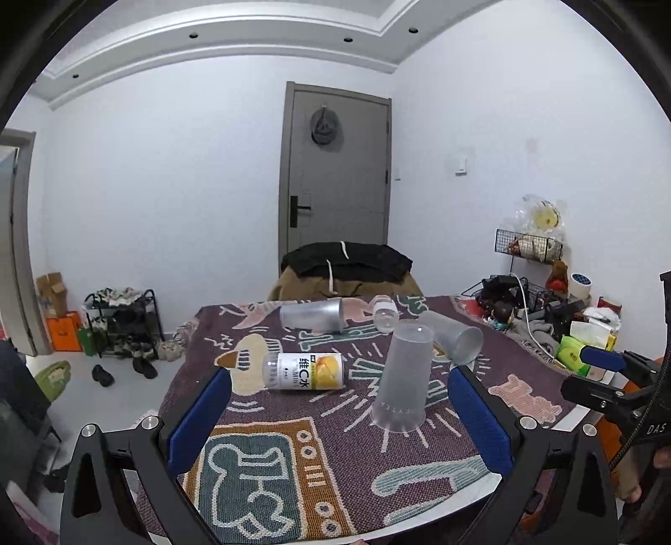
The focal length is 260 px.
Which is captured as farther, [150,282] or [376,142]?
[376,142]

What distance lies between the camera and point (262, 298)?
6.425 ft

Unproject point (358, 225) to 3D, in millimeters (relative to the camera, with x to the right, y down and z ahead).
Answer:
(164, -521, 2016)

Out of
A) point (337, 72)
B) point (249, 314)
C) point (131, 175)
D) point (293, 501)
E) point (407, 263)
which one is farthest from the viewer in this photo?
point (337, 72)

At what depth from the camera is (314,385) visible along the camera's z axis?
391mm

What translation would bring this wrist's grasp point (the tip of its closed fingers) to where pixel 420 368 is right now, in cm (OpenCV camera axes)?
(10.6, 6.4, 17.7)

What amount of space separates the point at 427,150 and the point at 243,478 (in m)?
1.818

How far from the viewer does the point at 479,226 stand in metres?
1.148

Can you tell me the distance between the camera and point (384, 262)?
96.3cm

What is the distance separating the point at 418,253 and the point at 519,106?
3.857 ft

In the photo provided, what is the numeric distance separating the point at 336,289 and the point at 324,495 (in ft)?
2.561

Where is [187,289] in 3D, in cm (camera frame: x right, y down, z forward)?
(-115.5, -0.9, 174.5)

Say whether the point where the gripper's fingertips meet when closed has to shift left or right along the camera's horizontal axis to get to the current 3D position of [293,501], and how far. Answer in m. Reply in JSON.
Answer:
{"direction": "left", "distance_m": 0.048}

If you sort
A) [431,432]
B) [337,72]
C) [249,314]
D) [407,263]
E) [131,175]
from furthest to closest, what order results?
[337,72] → [131,175] → [407,263] → [249,314] → [431,432]

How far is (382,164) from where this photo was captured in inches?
75.34

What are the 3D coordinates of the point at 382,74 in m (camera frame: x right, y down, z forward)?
(0.392, -1.890, 1.643)

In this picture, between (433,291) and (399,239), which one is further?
(399,239)

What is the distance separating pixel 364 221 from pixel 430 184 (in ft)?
2.175

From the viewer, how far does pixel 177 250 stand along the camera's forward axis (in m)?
1.639

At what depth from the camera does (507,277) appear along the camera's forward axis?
0.699 metres

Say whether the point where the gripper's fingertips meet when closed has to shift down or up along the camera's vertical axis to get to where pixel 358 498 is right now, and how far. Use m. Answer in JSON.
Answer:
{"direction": "down", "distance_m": 0.199}

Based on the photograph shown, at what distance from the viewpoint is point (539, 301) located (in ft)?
2.316

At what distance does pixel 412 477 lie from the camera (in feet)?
0.806

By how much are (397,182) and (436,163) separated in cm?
49.5

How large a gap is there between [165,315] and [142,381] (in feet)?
1.965

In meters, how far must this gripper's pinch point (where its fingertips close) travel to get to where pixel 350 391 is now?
0.317

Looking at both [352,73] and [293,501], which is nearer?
[293,501]
